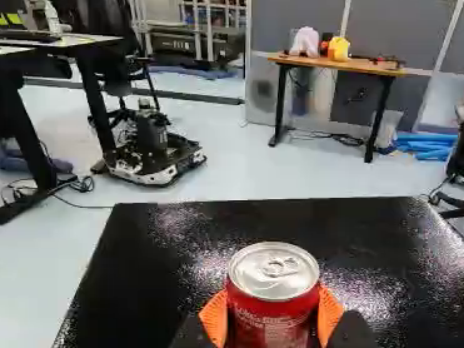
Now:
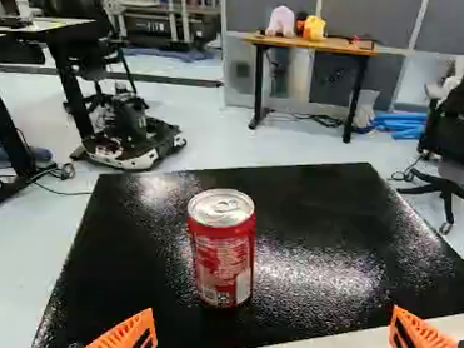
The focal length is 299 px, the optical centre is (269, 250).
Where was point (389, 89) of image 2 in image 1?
[414, 110]
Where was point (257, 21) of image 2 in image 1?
[281, 42]
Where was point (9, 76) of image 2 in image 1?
[35, 89]
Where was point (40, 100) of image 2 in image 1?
[65, 113]
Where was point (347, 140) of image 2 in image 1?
[368, 160]
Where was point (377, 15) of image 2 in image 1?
[402, 37]
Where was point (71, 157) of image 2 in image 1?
[92, 170]
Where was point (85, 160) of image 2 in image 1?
[105, 174]
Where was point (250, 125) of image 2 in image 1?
[270, 143]
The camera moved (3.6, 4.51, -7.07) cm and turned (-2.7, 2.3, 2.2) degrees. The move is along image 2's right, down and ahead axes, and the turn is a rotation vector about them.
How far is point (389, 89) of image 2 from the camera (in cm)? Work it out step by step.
In image 1: (414, 110)
Lens distortion: small
With the camera's turn undone = (414, 110) rotated by (2.7, -2.3, -2.2) degrees = (397, 90)
Parallax in x = 397 - 389 = 8 px, too small to triangulate
Depth ≈ 288.7 cm
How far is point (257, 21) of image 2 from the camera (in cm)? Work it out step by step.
In image 1: (281, 42)
Lens distortion: small
With the camera's turn undone = (281, 42) rotated by (2.7, -2.3, -2.2) degrees = (261, 20)
Parallax in x = 261 - 257 = 4 px, too small to triangulate
Depth ≈ 262.8 cm
